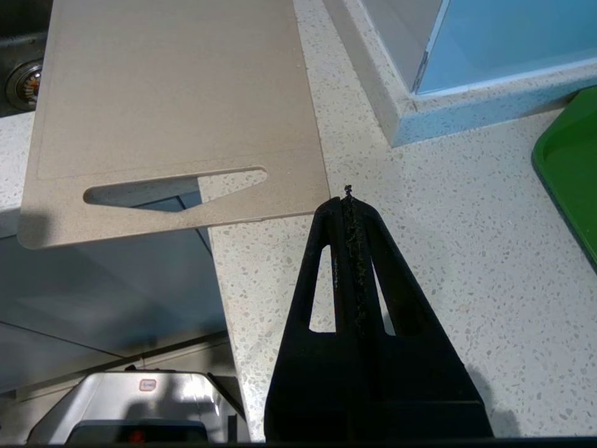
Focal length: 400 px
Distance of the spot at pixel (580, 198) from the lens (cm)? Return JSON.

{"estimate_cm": 33.3}

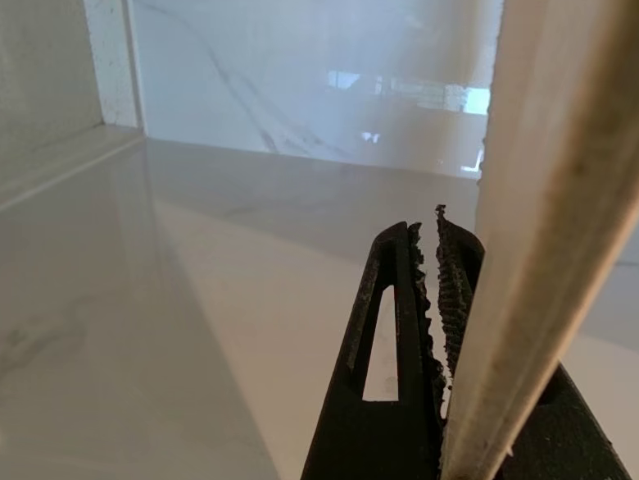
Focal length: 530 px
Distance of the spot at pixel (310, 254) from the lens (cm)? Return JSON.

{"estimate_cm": 40.5}

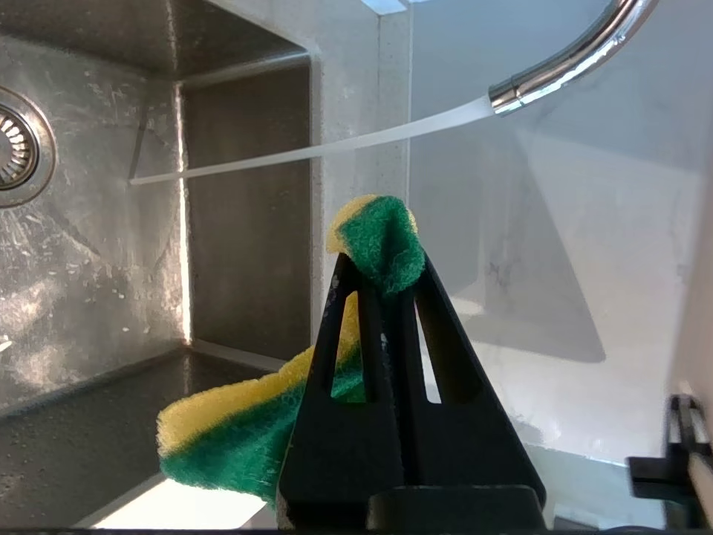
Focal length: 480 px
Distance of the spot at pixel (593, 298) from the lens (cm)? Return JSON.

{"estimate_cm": 64.0}

